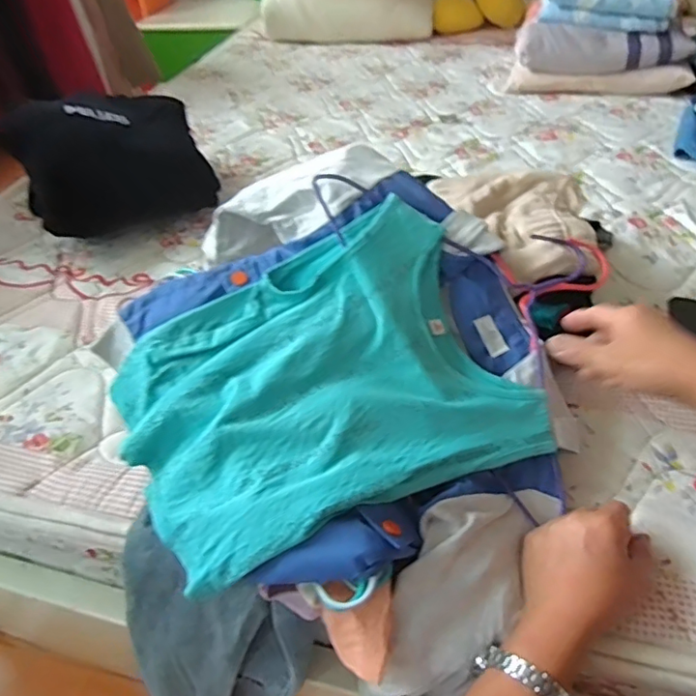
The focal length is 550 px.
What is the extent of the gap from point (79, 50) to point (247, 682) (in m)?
1.436

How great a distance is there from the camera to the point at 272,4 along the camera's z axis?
1.572 meters

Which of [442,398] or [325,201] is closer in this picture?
[442,398]

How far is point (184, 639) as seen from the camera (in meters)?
0.475

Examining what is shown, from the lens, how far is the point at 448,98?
1.310 metres

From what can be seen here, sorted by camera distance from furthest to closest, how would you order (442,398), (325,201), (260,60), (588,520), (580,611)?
(260,60), (325,201), (442,398), (588,520), (580,611)

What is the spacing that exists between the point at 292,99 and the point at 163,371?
99.7 centimetres

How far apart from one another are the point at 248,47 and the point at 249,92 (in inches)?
13.87

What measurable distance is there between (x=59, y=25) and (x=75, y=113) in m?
0.661

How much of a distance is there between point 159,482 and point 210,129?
36.39 inches

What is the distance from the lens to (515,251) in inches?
22.86

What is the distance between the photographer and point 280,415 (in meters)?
0.452

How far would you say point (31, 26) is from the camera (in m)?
1.262

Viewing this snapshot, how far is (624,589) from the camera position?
394 millimetres

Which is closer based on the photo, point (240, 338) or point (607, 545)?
point (607, 545)

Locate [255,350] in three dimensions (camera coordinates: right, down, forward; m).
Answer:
(-0.082, 0.004, 0.483)

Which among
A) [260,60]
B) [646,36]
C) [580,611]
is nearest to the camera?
[580,611]

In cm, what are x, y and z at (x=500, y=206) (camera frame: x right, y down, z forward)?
(17.8, -16.3, 66.9)

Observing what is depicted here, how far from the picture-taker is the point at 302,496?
1.310ft

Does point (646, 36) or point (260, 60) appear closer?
point (646, 36)

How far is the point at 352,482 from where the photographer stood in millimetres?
406

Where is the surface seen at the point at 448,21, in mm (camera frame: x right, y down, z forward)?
(278, -905, 1645)

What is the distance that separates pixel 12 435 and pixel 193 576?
304 millimetres
